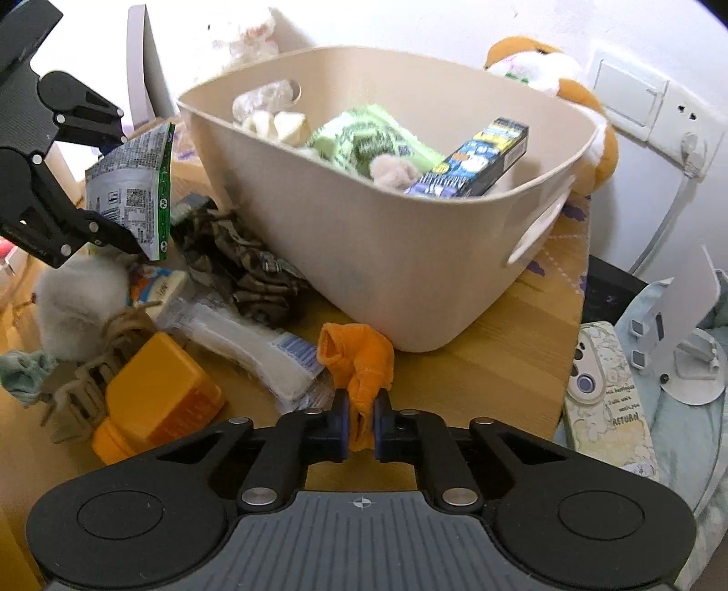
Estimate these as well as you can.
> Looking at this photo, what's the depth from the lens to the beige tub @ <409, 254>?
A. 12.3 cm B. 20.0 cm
A.
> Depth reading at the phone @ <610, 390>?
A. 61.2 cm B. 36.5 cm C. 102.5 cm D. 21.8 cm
D.
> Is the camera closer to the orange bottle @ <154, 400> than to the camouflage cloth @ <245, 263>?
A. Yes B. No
A.
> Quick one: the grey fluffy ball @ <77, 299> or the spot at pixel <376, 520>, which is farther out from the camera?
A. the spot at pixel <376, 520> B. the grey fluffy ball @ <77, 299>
B.
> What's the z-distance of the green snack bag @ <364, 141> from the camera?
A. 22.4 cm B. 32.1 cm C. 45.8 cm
A.
